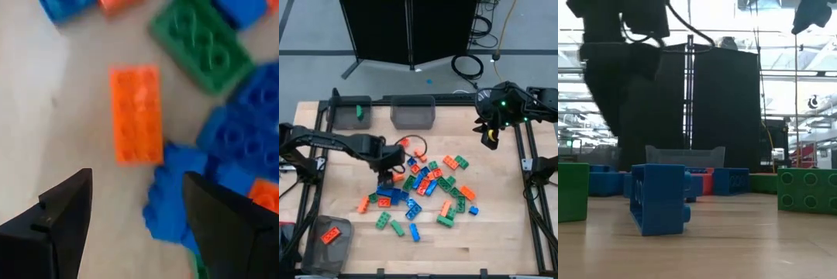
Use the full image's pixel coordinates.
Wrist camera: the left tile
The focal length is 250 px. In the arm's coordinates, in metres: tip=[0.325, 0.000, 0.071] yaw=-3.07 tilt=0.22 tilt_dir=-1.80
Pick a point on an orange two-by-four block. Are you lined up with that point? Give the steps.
Orange two-by-four block: pixel (135, 114)
Going straight down, the gripper lands at: (126, 158)
Error right in the picture ≈ 0.006 m
Error up in the picture ≈ 0.029 m
Picture right, in the arm's axes = (cos(yaw), sin(yaw)) = (cos(-3.07), sin(-3.07)) = (-0.997, -0.072)
Picture up, in the arm's axes = (-sin(yaw), cos(yaw)) = (0.072, -0.997)
Move = error right × picture right + error up × picture up = 0.006 × (-0.997, -0.072) + 0.029 × (0.072, -0.997) = (-0.004, -0.029) m
New position = tip + move = (0.325, 0.000) + (-0.004, -0.029) = (0.321, -0.029) m
Length of the move = √((-0.004)² + (-0.029)²) = 0.029 m
Lined up (within 0.02 m)? 0.029 ≥ 0.02, so no
